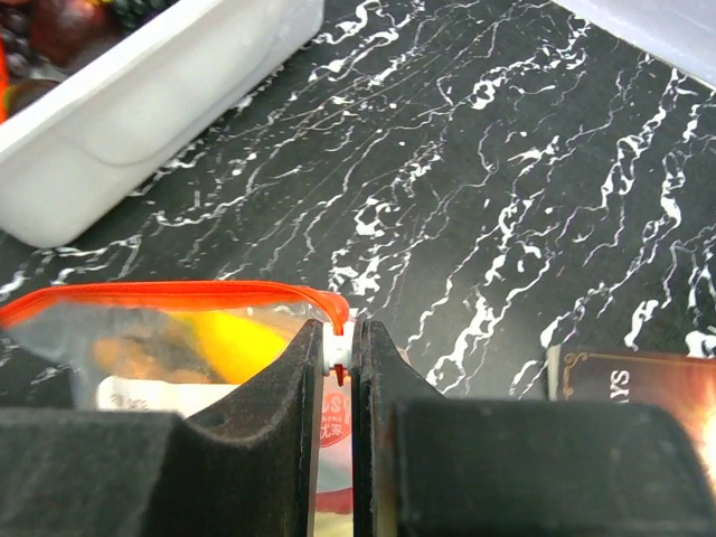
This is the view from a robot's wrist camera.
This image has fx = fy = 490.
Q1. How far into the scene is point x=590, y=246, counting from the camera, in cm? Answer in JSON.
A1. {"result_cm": 43.7}

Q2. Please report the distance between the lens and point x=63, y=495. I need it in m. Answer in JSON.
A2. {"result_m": 0.031}

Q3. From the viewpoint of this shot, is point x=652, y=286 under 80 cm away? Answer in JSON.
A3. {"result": true}

